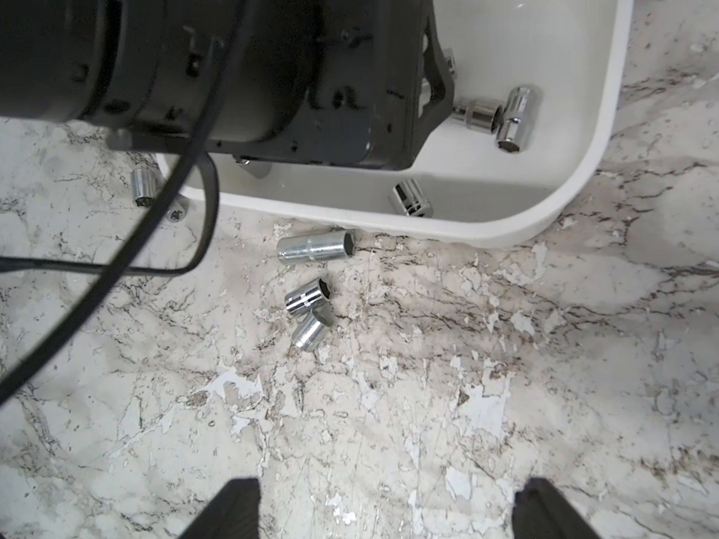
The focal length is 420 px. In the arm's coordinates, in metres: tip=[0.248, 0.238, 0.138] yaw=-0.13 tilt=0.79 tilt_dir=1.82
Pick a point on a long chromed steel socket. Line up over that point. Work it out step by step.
Long chromed steel socket: pixel (332, 245)
Spot straight below the gripper: (469, 441)
Offset right in the image ≈ -0.074 m
Offset up in the image ≈ 0.101 m
Image right, in the arm's axes = (cos(yaw), sin(yaw)) = (cos(-0.13), sin(-0.13)) = (0.992, -0.130)
Image up, in the arm's axes = (-sin(yaw), cos(yaw)) = (0.130, 0.992)
Move = offset right * image right + offset up * image up = -0.074 * (0.992, -0.130) + 0.101 * (0.130, 0.992) = (-0.060, 0.110) m
Goal = tip + move = (0.248, 0.238) + (-0.060, 0.110) = (0.188, 0.348) m
Distance to move = sqrt((-0.060)^2 + 0.110^2) = 0.125 m
Already lined up (within 0.02 m)? 0.125 >= 0.02, so no
